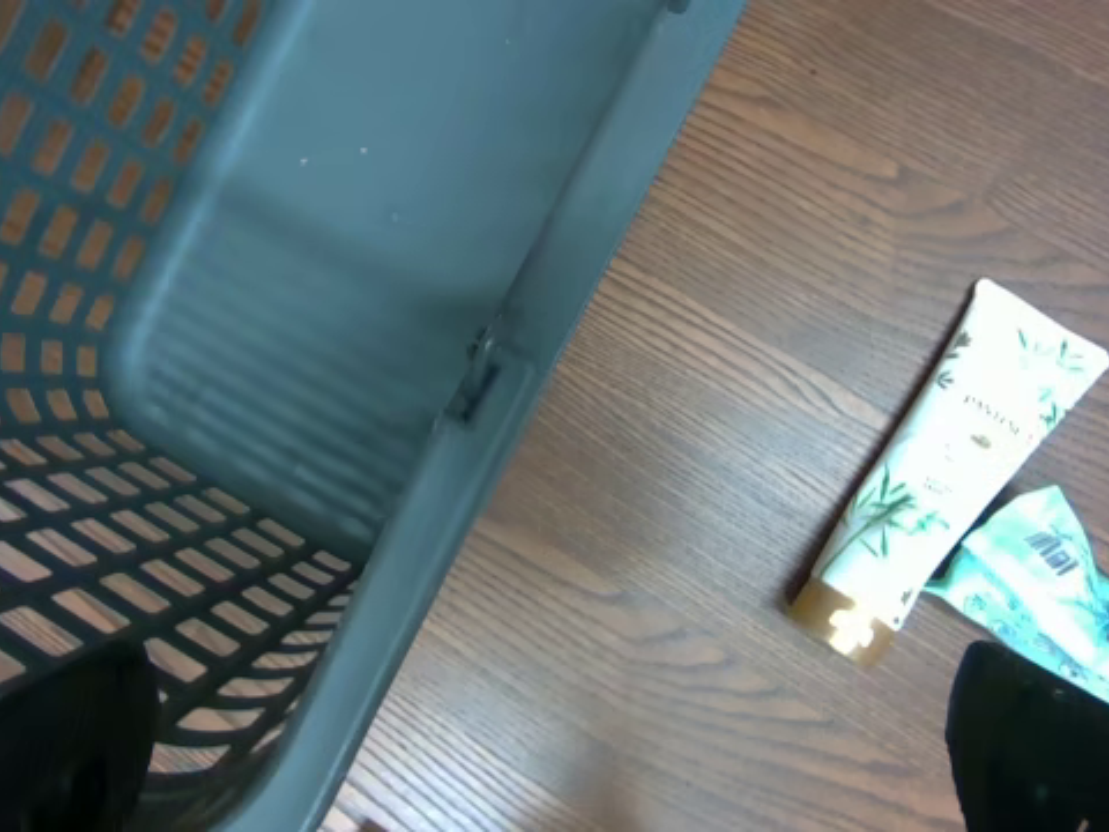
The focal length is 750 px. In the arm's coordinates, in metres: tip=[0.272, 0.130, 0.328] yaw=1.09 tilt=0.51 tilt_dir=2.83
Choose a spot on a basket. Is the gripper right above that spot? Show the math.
Basket: at (211, 232)
Spot straight below the gripper: (596, 507)
Offset right in the picture: about -0.239 m
Offset up in the picture: about 0.166 m
Picture right, in the arm's axes = (cos(yaw), sin(yaw)) = (cos(1.09), sin(1.09)) = (0.462, 0.887)
Picture up, in the arm's axes = (-sin(yaw), cos(yaw)) = (-0.887, 0.462)
Move = offset right * picture right + offset up * picture up = -0.239 * (0.462, 0.887) + 0.166 * (-0.887, 0.462) = (-0.258, -0.135) m
New position = tip + move = (0.272, 0.130) + (-0.258, -0.135) = (0.014, -0.005) m
Length of the move = sqrt((-0.258)^2 + (-0.135)^2) = 0.291 m
Lined up (within 0.02 m)? 0.291 >= 0.02, so no
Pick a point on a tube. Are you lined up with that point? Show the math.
Tube: at (1017, 368)
Spot straight below the gripper: (596, 507)
Offset right in the picture: about 0.221 m
Offset up in the picture: about 0.077 m
Picture right, in the arm's axes = (cos(yaw), sin(yaw)) = (cos(1.09), sin(1.09)) = (0.462, 0.887)
Picture up, in the arm's axes = (-sin(yaw), cos(yaw)) = (-0.887, 0.462)
Move = offset right * picture right + offset up * picture up = 0.221 * (0.462, 0.887) + 0.077 * (-0.887, 0.462) = (0.034, 0.232) m
New position = tip + move = (0.272, 0.130) + (0.034, 0.232) = (0.306, 0.362) m
Length of the move = sqrt(0.034^2 + 0.232^2) = 0.234 m
Lined up (within 0.02 m)? 0.234 >= 0.02, so no
